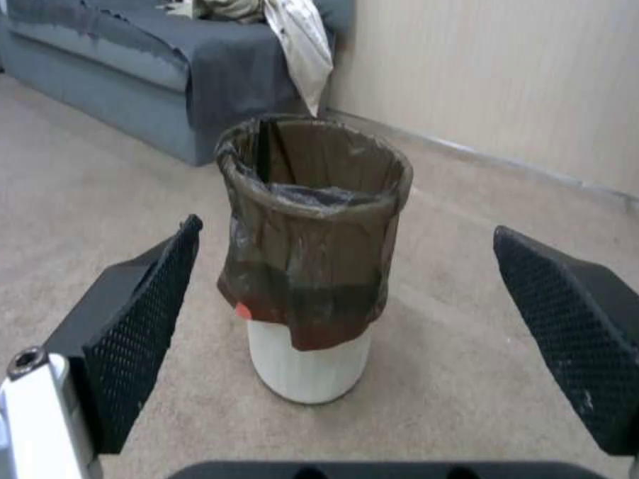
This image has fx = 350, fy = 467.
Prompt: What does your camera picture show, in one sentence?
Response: It shows a white trash can with a dark plastic liner on a beige floor, with my open gripper in the foreground.

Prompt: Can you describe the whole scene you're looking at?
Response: A white bin lined with a dark, see-through plastic bag stands on a beige floor between my two black gripper fingers. Behind it is a low blue-grey piece of furniture that looks like a sofa or bed, with some fabric draped over it. A plain pale wall runs along the back on the right.

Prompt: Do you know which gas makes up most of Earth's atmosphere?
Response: Nitrogen.

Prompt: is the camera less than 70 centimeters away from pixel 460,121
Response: nope

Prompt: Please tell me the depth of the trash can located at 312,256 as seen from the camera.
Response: 36.9 centimeters.

